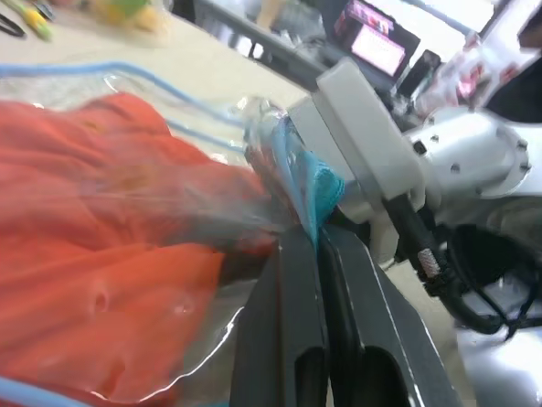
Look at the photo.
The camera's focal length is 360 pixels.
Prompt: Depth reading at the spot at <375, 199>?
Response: 137 millimeters

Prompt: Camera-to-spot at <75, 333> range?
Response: 123 millimeters

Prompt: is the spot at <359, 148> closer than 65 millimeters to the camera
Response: no

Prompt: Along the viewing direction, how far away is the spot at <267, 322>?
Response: 62 millimeters

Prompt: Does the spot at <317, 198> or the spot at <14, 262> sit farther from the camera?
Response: the spot at <14, 262>

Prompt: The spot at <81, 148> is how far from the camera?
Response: 183 millimeters

